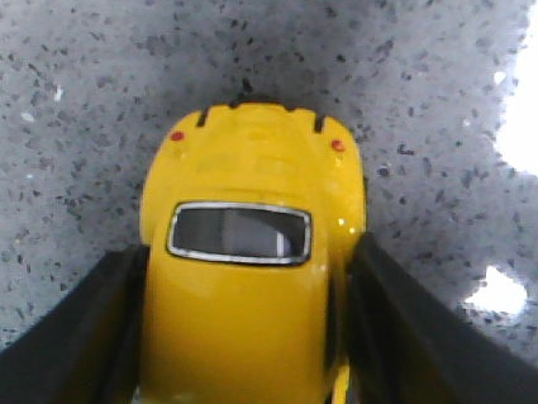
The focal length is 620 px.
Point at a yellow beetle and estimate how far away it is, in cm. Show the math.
Position in the image: (252, 199)
Endpoints: (145, 291), (344, 292)
Apparent size = √((344 - 145)² + (292 - 291)²) = 199 px
Actual size ≈ 3.6 cm
Distance from the camera = focal length · actual size / apparent size = 620 · 3.6 / 199 = 11.2 cm
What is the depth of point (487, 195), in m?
0.13
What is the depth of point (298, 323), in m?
0.10
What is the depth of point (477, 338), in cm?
8.3
